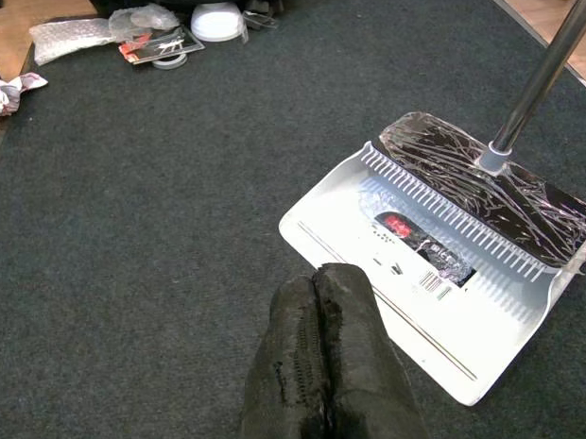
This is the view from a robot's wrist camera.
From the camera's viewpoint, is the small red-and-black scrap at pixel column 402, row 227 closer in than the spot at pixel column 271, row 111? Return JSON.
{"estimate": true}
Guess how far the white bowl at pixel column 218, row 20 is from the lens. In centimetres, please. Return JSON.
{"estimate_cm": 67.2}
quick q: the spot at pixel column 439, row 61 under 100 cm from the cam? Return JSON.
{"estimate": true}
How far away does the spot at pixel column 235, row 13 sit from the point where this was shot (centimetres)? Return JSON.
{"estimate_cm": 68.1}
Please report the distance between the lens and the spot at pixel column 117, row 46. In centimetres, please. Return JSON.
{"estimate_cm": 68.6}
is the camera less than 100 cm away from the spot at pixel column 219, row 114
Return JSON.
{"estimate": true}
